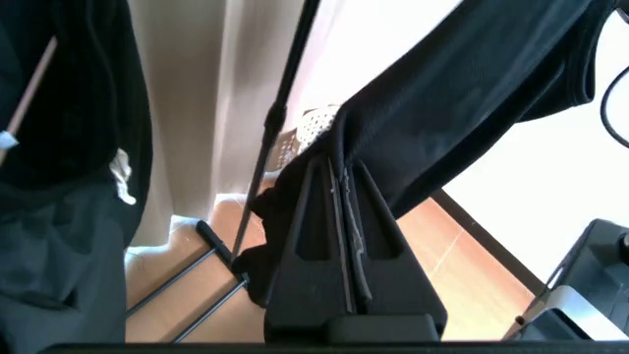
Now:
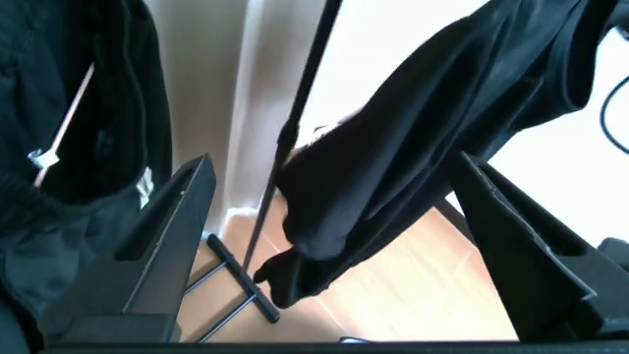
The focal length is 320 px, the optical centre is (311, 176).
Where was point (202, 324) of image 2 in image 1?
[194, 309]
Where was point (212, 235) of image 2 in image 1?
[201, 222]
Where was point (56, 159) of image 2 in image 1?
[15, 143]
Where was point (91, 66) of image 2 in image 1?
[53, 40]
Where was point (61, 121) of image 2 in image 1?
[19, 100]
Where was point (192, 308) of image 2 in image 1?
[184, 293]
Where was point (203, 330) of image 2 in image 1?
[196, 315]
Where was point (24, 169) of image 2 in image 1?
out of view
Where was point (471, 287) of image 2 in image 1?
[459, 268]
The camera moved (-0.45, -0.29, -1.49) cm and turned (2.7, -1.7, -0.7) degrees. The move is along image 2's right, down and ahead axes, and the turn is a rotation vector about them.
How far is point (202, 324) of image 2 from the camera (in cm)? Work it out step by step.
In image 1: (194, 309)
Lens distortion: small
With the camera's turn undone = (194, 309) rotated by (-2.7, 1.7, 0.7) degrees = (201, 324)
Disparity in x = 201 − 202 = -1 px, too small to triangulate
Estimated depth ≈ 110.7 cm
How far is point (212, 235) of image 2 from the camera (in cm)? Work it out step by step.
In image 1: (201, 222)
Lens distortion: small
With the camera's turn undone = (201, 222) rotated by (-2.7, 1.7, 0.7) degrees = (210, 236)
Disparity in x = 210 − 212 = -2 px, too small to triangulate
Estimated depth ≈ 126.7 cm
